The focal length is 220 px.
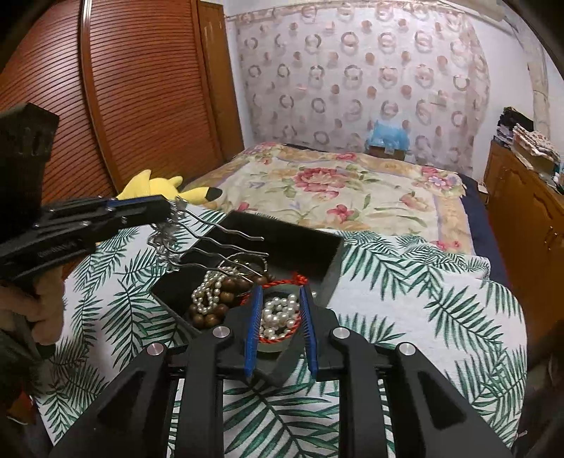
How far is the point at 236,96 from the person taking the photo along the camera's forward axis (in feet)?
6.240

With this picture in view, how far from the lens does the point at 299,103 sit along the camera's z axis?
68.22 inches

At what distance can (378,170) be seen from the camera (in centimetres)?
104.0

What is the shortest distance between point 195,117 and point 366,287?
1.257 metres

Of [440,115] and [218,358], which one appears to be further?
[440,115]

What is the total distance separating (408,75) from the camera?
1.141 metres

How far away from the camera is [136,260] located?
0.918 feet

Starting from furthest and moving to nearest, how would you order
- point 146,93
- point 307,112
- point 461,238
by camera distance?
point 307,112
point 146,93
point 461,238

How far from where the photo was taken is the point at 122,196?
580 millimetres

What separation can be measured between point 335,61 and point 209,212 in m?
1.845

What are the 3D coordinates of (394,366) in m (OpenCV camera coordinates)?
(0.042, 0.048, 0.062)

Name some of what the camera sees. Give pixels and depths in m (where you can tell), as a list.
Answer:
- ring-patterned curtain (353, 78)
- slatted wooden wardrobe (141, 88): 0.680 m
- palm-leaf cloth (423, 307): 0.172 m
- floral quilt (338, 190): 0.917 m

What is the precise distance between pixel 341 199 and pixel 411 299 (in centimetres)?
72.7

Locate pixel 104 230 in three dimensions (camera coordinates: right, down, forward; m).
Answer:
(-0.107, -0.004, 0.100)

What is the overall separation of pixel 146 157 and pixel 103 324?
928mm

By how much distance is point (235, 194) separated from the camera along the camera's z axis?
95.0cm

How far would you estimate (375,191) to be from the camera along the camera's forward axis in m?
0.890

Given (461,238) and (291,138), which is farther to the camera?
(291,138)
